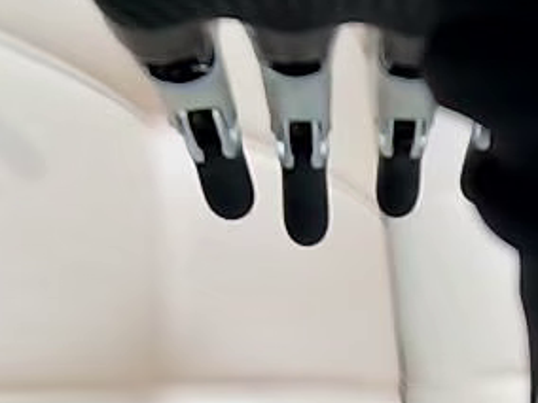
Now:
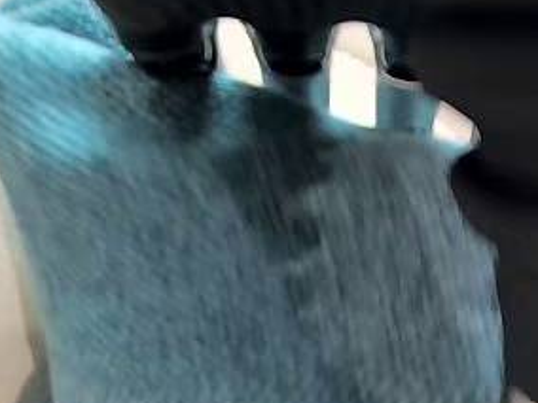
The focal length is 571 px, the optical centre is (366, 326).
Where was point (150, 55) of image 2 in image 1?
on the gripper
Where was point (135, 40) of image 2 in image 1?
on the gripper
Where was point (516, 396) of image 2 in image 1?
on the gripper
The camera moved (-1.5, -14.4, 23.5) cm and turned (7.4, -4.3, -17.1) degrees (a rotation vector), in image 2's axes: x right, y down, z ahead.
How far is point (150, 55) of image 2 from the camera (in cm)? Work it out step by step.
In image 1: it moves with the camera, so can't triangulate
Depth ≈ 9.1 cm
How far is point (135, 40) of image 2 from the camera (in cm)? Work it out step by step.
In image 1: it moves with the camera, so can't triangulate
Depth ≈ 8.6 cm
